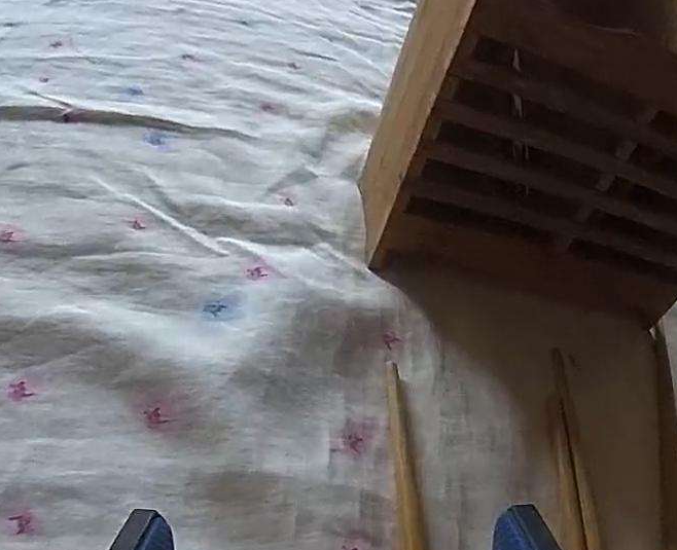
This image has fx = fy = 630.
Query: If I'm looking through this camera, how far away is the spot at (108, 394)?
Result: 6.5 inches
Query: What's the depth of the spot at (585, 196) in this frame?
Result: 8.5 inches
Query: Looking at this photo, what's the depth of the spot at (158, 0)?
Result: 14.4 inches
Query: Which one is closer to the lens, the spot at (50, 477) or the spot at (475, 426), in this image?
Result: The spot at (50, 477)
